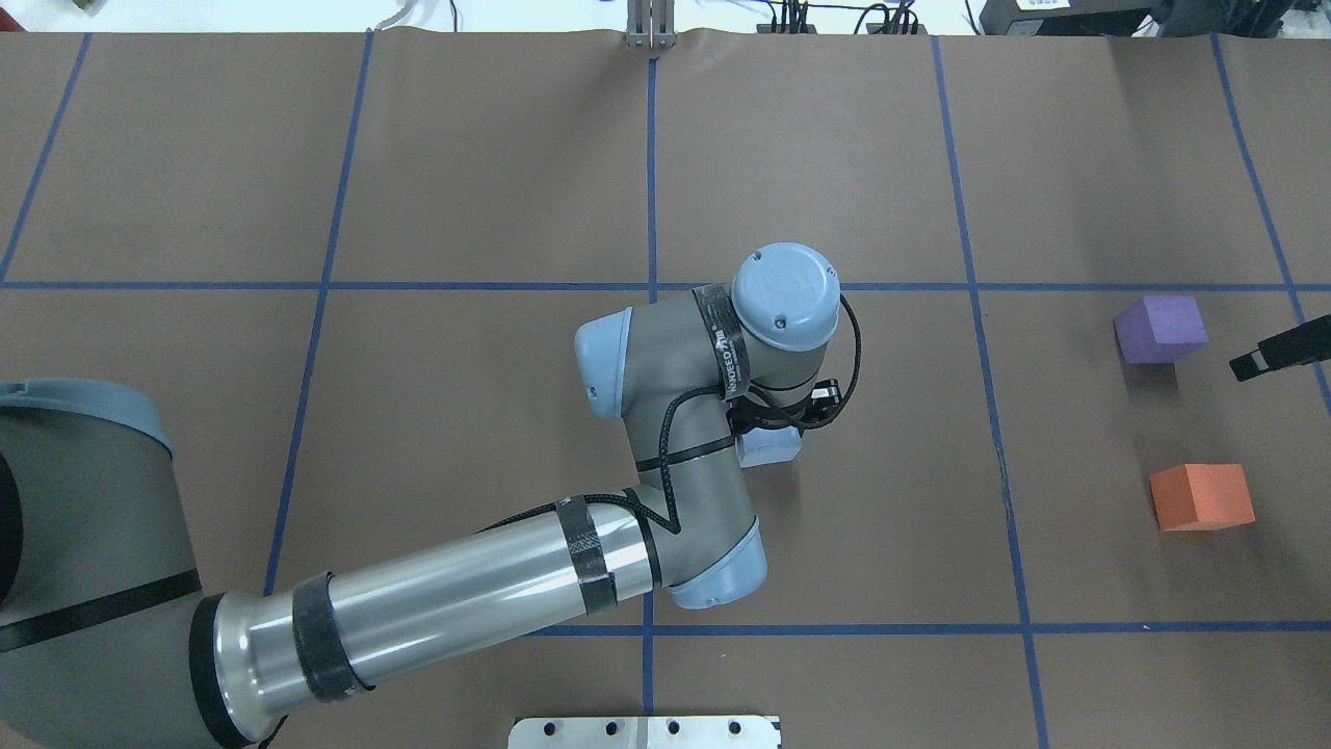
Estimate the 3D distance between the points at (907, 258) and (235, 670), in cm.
80.8
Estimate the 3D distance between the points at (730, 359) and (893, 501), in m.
0.386
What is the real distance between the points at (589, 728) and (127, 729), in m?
0.402
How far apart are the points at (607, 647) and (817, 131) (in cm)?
70.4
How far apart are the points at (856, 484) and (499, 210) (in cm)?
55.5
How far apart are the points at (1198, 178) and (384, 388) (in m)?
1.082
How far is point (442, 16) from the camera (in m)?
1.195
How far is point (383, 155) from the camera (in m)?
0.959
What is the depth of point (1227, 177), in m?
0.973
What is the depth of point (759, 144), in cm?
97.7
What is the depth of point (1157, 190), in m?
0.955
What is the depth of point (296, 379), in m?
0.852
